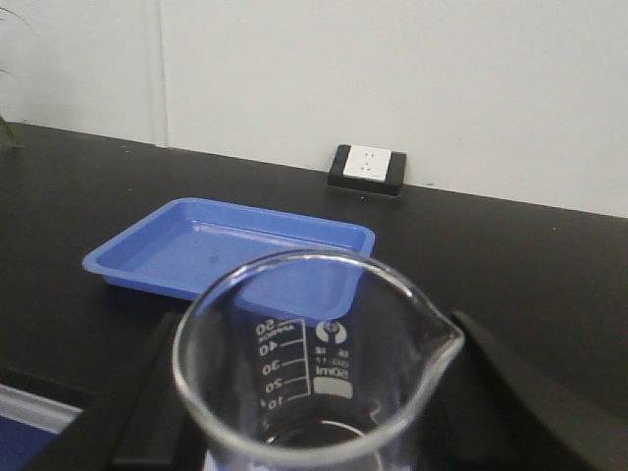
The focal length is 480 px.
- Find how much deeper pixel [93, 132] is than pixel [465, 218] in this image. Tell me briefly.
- Roughly 34.3 centimeters.
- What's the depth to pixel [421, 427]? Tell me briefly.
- Approximately 8.8 centimeters.
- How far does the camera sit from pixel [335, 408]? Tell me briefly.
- Roughly 12.6 centimeters.
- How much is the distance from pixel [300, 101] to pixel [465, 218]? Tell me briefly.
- Around 43.1 centimeters.
